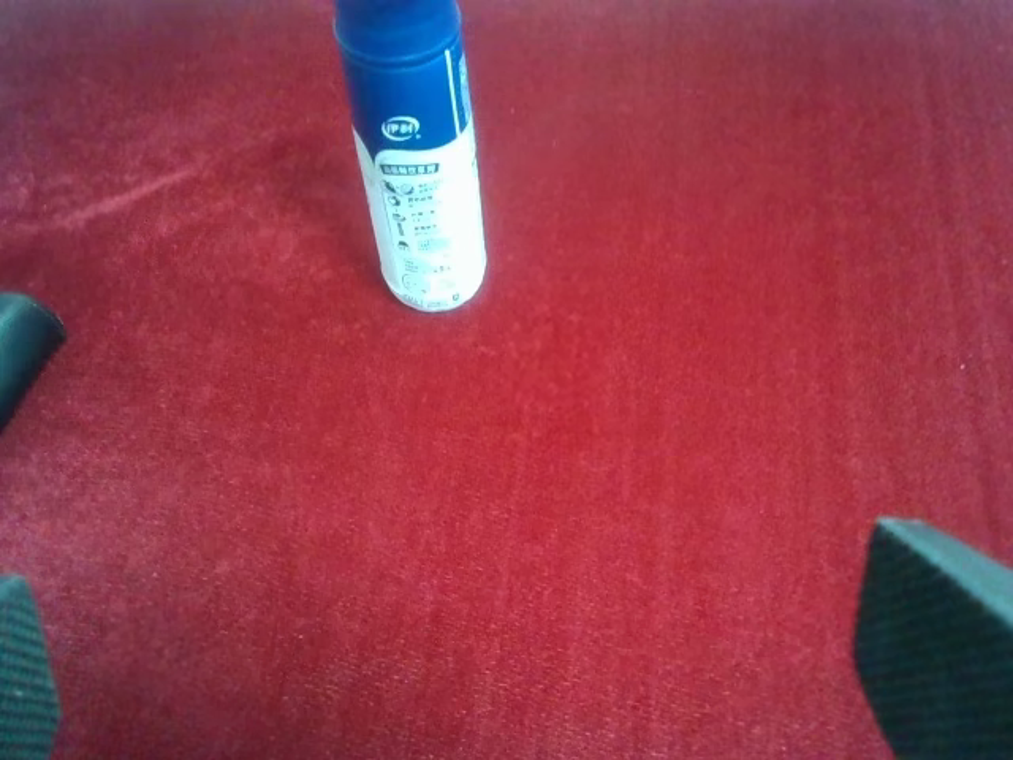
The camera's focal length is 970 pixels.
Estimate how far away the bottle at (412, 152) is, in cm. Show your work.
True size: about 4.8 cm
Opposite edges: (357, 159), (475, 145)
Size in pixels = sqrt((475 - 357)^2 + (159 - 145)^2) = 119 px
Distance from the camera = focal length * true size / size in pixels = 970 * 4.8 / 119 = 39.1 cm
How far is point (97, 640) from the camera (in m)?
0.383
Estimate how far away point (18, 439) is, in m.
0.433
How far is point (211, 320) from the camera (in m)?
0.467
